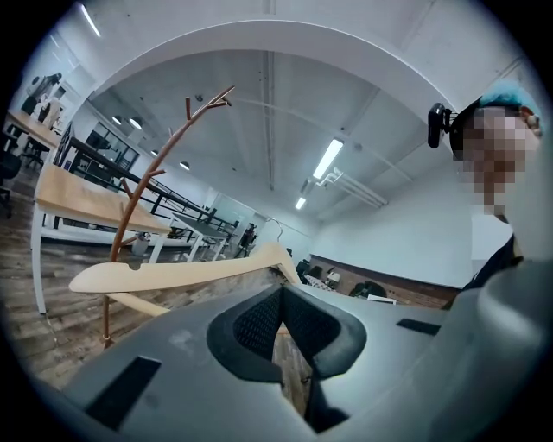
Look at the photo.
farther item, the spot at (224, 129) vs the spot at (378, 155)	the spot at (224, 129)
farther from camera (the spot at (282, 195) vs the spot at (166, 246))	the spot at (282, 195)
the spot at (162, 218) depth from viewpoint	1.93 metres
Distance (the spot at (377, 262), the spot at (282, 195))	4.54 metres
estimated depth of the spot at (207, 236)	2.08 metres
the spot at (377, 262) depth (from camera)	1.87 metres
